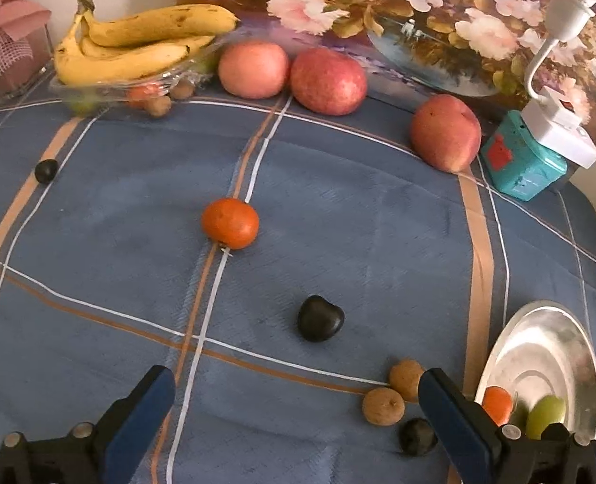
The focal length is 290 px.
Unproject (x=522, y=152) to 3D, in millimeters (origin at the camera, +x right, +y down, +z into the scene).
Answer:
(245, -108, 243)

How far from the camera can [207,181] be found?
0.223m

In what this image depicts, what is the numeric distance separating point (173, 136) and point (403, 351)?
264 mm

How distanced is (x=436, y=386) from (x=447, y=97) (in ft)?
0.897

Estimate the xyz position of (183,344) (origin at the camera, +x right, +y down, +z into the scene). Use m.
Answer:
(-0.072, 0.063, 0.166)

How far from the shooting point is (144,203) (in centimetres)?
20.8

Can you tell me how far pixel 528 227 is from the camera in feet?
0.893

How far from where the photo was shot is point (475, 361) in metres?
0.187

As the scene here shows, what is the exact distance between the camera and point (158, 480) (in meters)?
0.120

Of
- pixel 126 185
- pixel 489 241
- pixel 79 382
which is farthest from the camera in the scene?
pixel 489 241

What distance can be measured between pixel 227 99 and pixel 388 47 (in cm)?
18.8

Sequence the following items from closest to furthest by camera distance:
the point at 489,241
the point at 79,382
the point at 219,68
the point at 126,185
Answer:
the point at 79,382 → the point at 126,185 → the point at 489,241 → the point at 219,68

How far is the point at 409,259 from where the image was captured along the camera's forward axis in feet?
0.712

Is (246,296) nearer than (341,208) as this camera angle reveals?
Yes

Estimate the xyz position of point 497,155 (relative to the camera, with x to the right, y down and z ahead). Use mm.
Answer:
(240, -113, 285)

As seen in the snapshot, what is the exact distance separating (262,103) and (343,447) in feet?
1.018

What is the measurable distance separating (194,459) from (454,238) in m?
0.260

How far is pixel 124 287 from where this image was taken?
176 mm

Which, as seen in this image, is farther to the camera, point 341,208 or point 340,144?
point 340,144

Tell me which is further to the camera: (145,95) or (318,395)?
(145,95)

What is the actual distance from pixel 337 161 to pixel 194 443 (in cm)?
24.0

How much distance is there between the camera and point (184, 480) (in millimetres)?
123

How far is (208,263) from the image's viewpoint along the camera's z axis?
0.194 metres
